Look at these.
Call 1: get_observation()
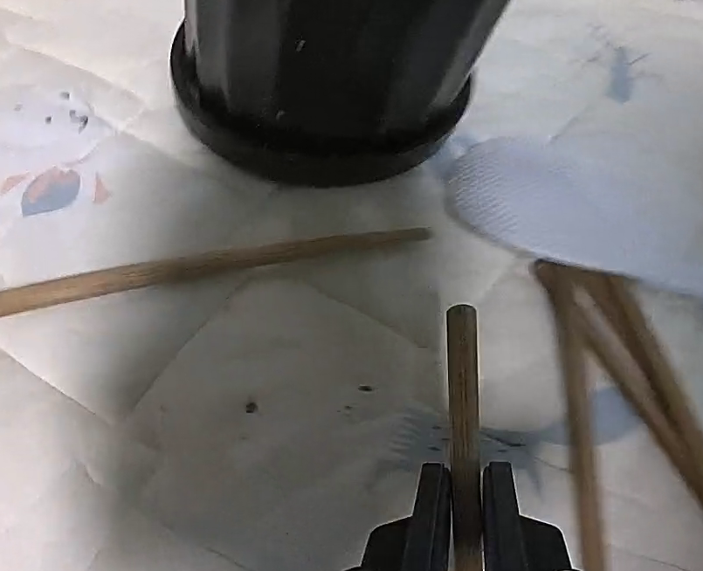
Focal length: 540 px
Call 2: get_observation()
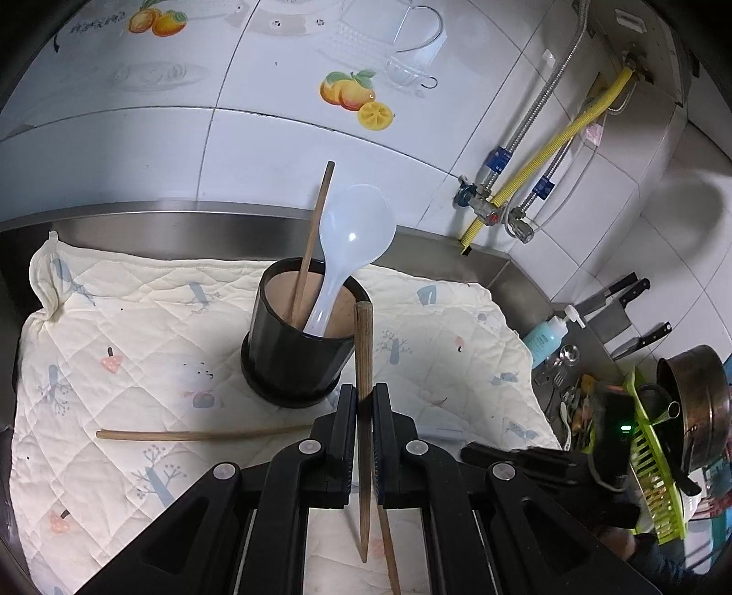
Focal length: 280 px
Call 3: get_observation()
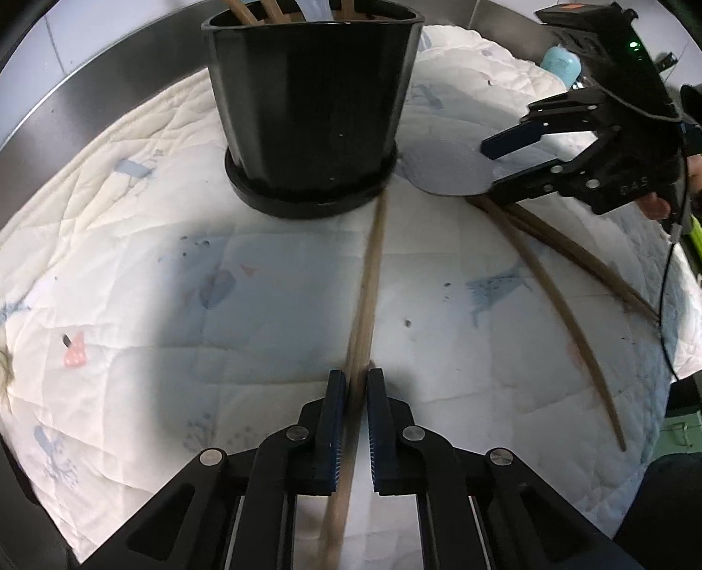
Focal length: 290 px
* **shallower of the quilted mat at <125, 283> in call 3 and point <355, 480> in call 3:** Point <355, 480> in call 3
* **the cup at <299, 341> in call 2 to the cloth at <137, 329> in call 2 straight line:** 20.6 cm
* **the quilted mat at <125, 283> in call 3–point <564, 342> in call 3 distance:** 27.4 cm
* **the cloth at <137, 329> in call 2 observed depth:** 23.6 cm
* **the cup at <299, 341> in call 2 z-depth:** 20.7 cm
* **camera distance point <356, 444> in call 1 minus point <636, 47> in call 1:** -10.2 cm
